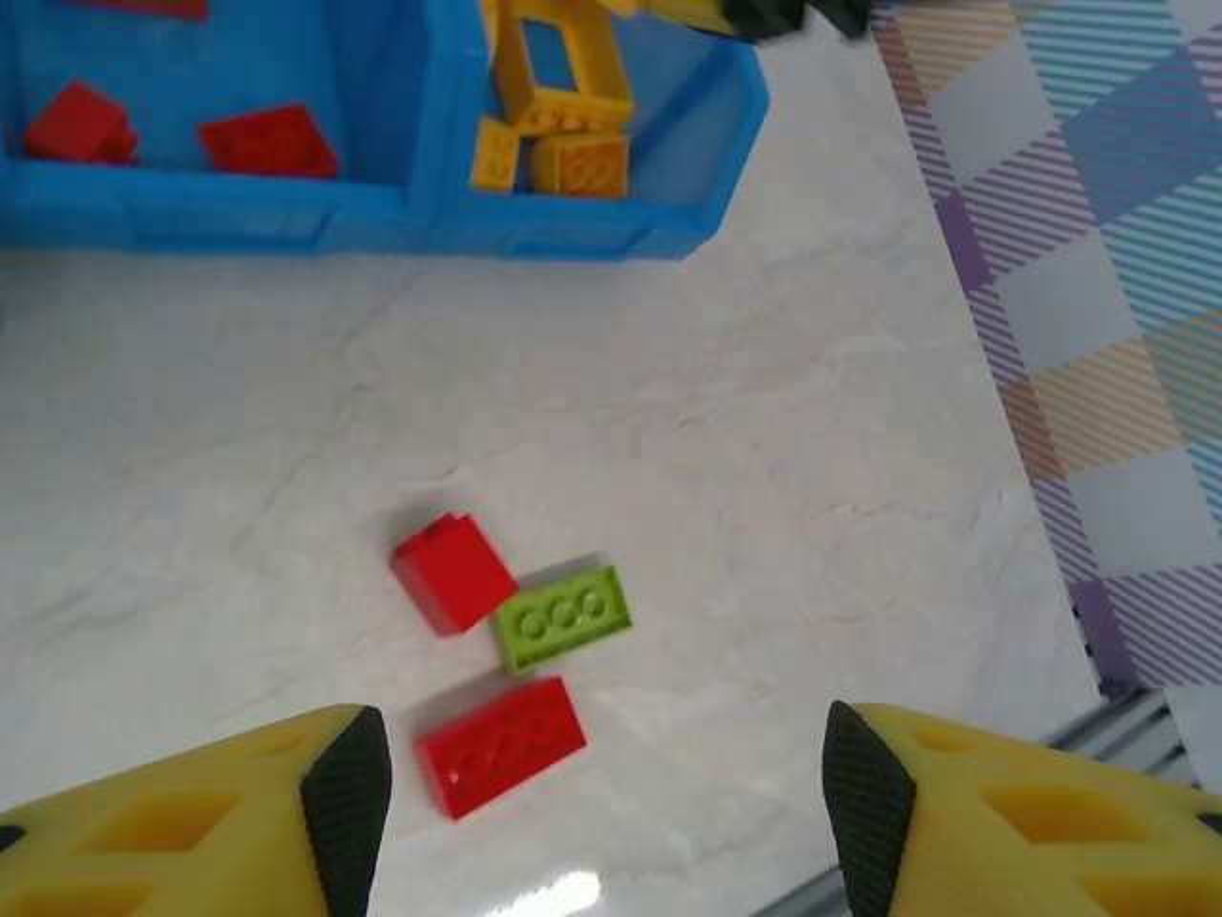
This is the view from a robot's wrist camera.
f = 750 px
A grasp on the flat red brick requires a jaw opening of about 3.5 centimetres.
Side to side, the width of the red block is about 4.0 centimetres.
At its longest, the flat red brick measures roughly 6.6 centimetres.
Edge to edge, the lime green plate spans 3.3 centimetres.
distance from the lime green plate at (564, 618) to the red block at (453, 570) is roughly 6.7 centimetres
